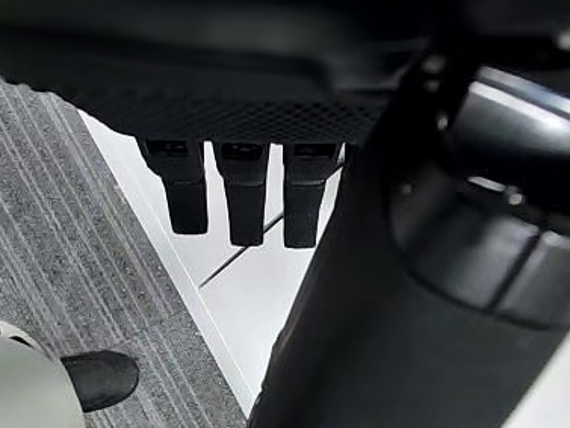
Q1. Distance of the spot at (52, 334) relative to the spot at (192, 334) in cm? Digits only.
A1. 16.7

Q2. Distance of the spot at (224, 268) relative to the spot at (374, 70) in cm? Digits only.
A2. 37.9

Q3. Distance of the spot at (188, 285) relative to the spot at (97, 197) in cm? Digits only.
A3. 17.5

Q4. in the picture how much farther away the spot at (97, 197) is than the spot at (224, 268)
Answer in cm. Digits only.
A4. 17.3

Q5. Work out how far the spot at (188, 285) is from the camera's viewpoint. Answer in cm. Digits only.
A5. 53.3

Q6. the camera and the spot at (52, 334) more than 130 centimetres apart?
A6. No.

